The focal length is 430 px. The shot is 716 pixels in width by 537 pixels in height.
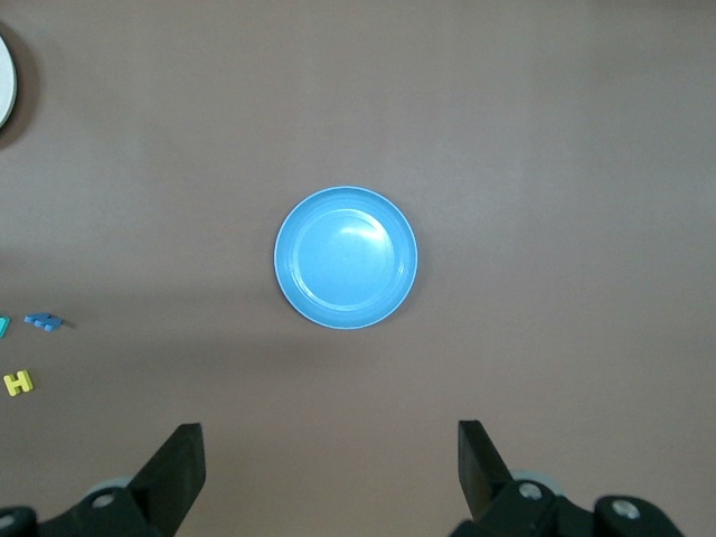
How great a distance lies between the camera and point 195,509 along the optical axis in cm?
64.6

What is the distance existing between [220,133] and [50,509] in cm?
61.5

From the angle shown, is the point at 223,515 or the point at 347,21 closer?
the point at 347,21

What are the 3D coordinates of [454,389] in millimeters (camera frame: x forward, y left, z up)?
(634, -138, -175)

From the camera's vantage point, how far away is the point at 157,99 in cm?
60.3

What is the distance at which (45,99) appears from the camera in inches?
23.70

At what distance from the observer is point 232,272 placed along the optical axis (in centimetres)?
62.1

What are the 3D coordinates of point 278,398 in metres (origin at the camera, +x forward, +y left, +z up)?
(0.635, 0.121, -0.189)

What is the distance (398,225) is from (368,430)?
304mm

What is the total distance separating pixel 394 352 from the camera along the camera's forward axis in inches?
24.81

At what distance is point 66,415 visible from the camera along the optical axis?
0.635 metres

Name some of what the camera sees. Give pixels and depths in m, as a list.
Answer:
- blue plate [346,257]: 0.615 m

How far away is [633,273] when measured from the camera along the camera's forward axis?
62.3 cm

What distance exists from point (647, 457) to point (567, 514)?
2.293 feet

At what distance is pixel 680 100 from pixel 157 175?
74.7 centimetres

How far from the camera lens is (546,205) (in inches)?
24.23

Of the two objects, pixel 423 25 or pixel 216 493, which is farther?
pixel 216 493

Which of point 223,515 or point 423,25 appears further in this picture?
point 223,515
